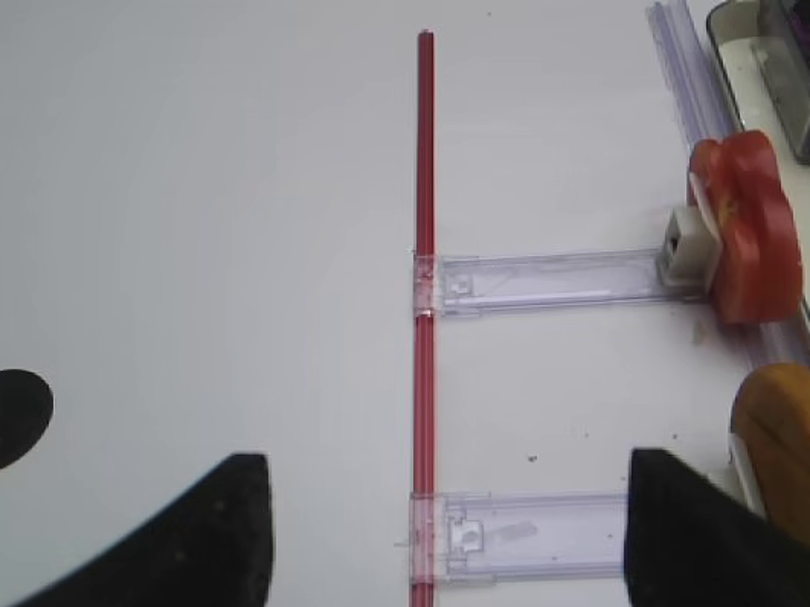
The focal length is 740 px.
(1) Relative to where the hand is now, is the tray stand tomato slices @ (751, 246) left or right?
Solution: Right
(2) The tray stand tomato slices @ (751, 246): how far in front of the fingers, along the direction the hand points?
Solution: 0.219 meters
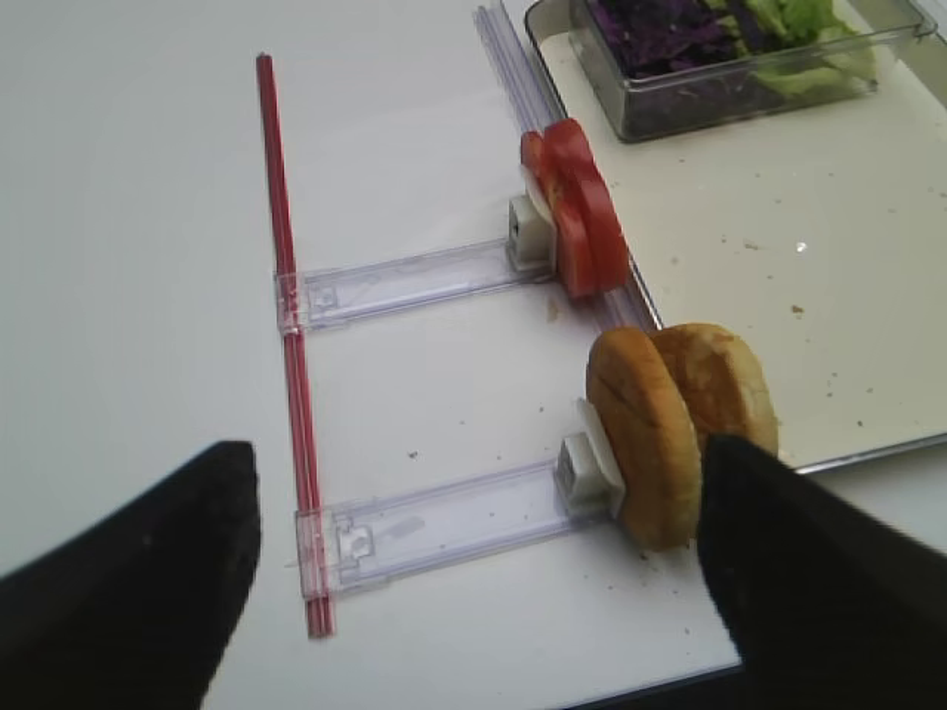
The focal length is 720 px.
(3) Relative to where the hand is now, is the bun halves @ (675, 429) left or right?
Solution: Right
(4) The bun halves @ (675, 429): how far in front of the fingers, along the direction the hand points?
Solution: 0.119 meters
